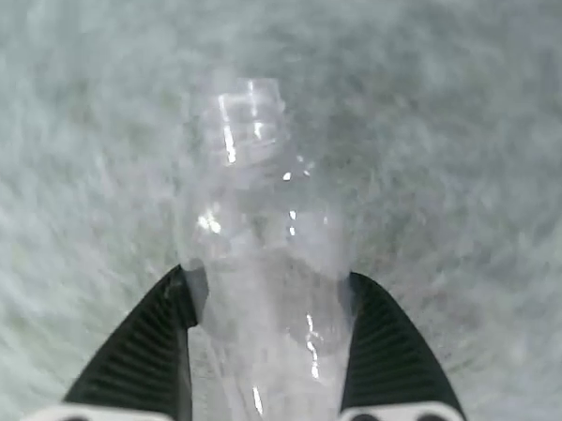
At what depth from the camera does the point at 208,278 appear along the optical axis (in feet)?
0.43

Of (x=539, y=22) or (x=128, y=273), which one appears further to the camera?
(x=128, y=273)

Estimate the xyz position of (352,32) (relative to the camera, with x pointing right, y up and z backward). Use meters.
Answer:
(0.017, 0.043, -0.103)

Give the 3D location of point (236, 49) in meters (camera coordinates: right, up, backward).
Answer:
(-0.011, 0.041, -0.108)

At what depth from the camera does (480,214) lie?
0.389ft

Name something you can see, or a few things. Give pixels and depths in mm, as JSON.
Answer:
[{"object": "uncapped bottle", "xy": [250, 175], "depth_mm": 113}]

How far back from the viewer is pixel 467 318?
136 millimetres

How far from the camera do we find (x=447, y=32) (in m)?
0.10

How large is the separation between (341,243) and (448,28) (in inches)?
2.39

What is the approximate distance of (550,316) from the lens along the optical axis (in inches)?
5.18

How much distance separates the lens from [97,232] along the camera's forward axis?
0.14 meters

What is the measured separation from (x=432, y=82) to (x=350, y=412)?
0.08m

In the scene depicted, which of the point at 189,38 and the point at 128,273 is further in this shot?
the point at 128,273

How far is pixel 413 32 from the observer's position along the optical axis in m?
0.10

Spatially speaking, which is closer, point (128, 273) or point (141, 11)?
point (141, 11)

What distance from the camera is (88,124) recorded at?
0.12m

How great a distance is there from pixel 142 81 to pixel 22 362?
140 millimetres

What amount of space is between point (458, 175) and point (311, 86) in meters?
0.05
